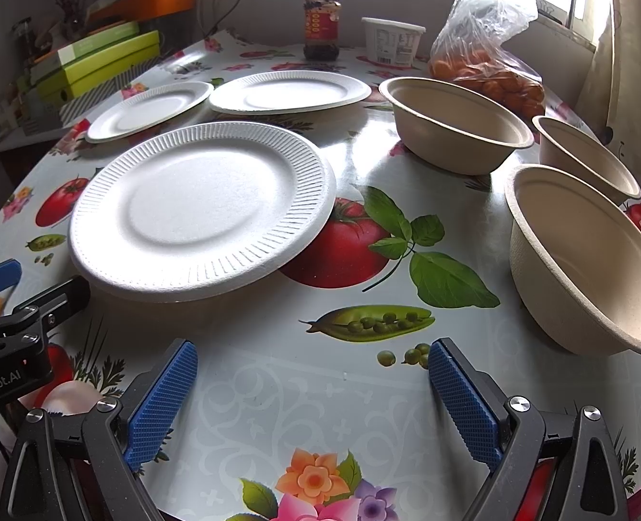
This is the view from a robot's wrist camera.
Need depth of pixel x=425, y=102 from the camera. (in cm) 23.6cm
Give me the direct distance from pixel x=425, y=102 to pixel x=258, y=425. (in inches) 11.1in
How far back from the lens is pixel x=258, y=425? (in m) 0.097m
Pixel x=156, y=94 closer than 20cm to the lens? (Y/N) N
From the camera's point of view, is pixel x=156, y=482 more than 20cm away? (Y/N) N
